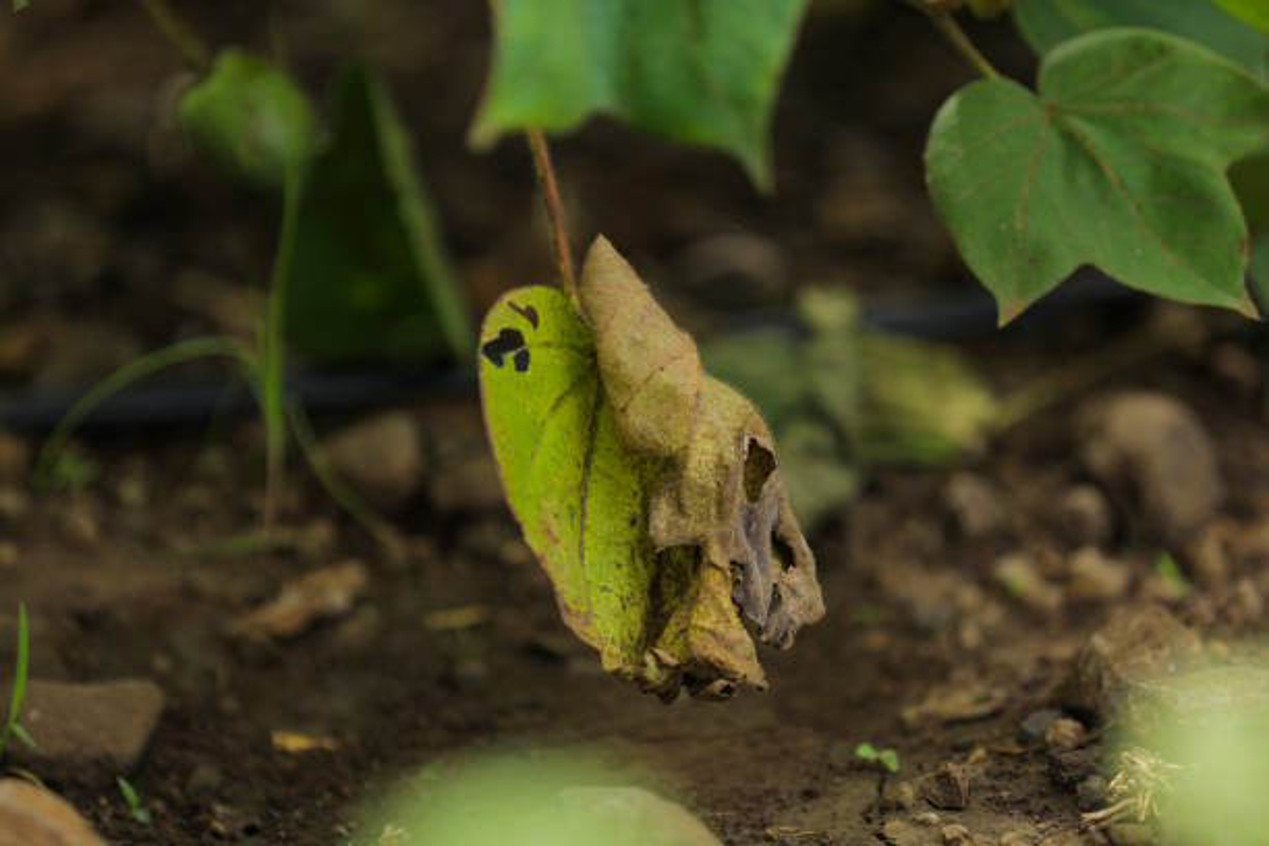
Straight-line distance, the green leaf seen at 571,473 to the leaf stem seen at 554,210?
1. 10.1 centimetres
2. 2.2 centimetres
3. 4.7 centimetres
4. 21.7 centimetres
3
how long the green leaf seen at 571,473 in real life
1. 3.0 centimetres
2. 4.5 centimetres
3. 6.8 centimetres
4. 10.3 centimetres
3
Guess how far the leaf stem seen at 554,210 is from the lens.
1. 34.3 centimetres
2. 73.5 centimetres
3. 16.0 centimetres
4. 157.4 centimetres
1
